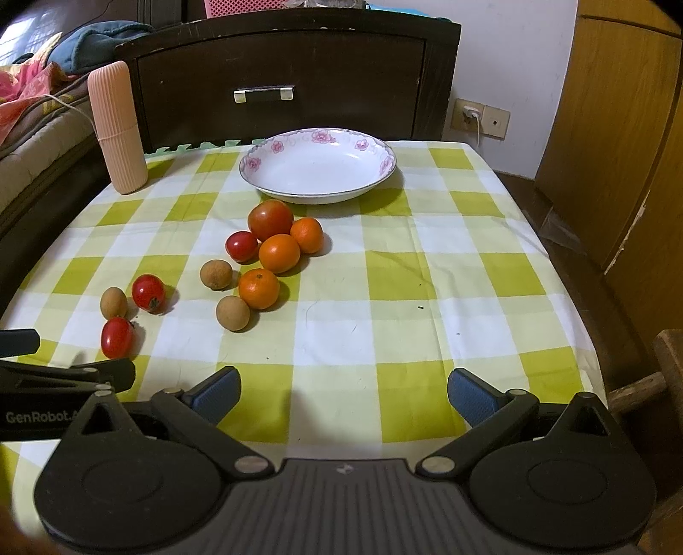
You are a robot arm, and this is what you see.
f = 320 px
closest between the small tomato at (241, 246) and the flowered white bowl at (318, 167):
The small tomato
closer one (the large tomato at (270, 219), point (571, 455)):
Point (571, 455)
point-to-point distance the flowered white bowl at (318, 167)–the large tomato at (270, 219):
0.15 m
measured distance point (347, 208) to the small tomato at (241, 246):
0.13 m
